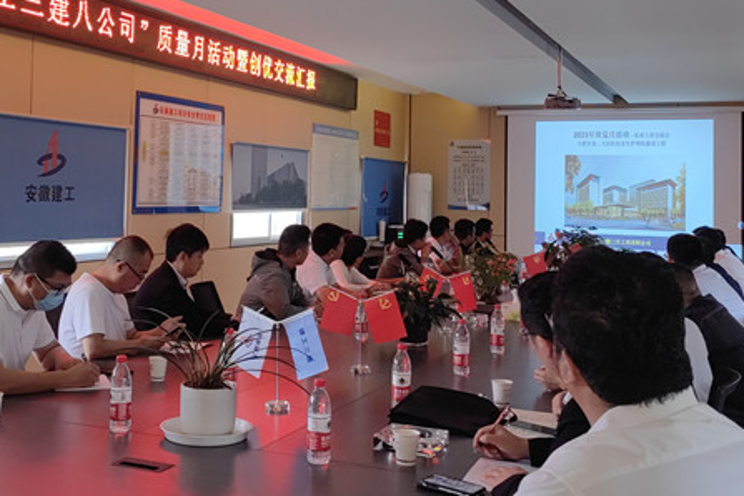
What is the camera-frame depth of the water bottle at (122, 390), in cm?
311.7
